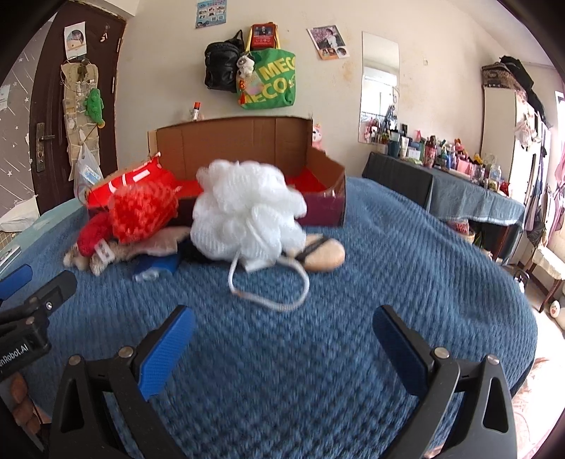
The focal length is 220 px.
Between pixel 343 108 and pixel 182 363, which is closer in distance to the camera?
pixel 182 363

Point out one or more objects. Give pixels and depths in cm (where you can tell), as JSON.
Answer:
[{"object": "cluttered side table", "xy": [476, 184]}, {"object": "beige sponge", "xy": [325, 255], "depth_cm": 18.1}, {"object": "box", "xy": [247, 148], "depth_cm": 42.9}, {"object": "white pouf", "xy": [244, 215], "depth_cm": 15.1}]

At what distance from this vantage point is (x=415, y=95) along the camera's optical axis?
3.465 ft

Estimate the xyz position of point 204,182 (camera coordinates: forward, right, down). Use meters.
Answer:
(0.161, -0.063, -0.050)

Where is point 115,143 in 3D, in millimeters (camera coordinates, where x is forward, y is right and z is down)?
(1092, -1223, -741)

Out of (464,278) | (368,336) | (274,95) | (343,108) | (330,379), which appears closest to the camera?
(330,379)

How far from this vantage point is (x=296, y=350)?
11.2cm

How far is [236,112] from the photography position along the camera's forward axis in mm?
1119

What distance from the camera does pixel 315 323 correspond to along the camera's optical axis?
129 millimetres

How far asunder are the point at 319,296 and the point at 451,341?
10.7cm

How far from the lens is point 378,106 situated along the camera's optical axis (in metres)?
1.123

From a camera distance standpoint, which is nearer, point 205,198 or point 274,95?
point 205,198

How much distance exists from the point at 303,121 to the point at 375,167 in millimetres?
989

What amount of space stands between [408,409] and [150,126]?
1.655 metres

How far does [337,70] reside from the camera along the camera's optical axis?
0.999m

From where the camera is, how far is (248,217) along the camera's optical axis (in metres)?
0.152

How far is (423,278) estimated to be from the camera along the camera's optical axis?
0.168 m

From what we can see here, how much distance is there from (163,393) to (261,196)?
0.461ft
